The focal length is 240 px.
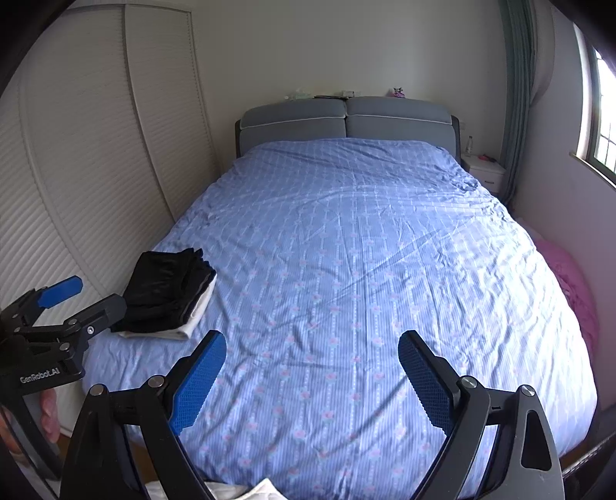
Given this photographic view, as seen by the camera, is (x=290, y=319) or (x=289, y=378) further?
(x=290, y=319)

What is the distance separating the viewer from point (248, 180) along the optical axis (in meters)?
1.288

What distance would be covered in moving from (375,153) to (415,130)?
0.516 metres

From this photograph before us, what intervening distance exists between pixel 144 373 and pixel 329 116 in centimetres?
190.8

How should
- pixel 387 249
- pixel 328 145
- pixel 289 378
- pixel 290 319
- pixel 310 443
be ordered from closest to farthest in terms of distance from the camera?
pixel 310 443, pixel 289 378, pixel 290 319, pixel 387 249, pixel 328 145

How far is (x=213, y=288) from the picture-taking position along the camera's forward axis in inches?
26.65

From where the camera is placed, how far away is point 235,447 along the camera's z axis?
361 mm

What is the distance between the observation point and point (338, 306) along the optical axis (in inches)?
23.09

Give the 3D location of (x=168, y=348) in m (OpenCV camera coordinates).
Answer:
(-0.383, 0.232, 0.534)

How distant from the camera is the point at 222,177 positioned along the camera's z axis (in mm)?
1446

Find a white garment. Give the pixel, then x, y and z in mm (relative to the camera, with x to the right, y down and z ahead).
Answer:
[193,321], at (-308, 153, 560)

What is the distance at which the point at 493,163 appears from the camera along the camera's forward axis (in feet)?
5.343

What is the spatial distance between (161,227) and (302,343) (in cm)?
161.7

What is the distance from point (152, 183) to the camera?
1418 mm

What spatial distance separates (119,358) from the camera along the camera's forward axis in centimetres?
49.8

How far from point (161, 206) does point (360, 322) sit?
5.634 feet

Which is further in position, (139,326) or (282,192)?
(282,192)

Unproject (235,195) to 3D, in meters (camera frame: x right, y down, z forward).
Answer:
(-0.392, -0.353, 1.165)
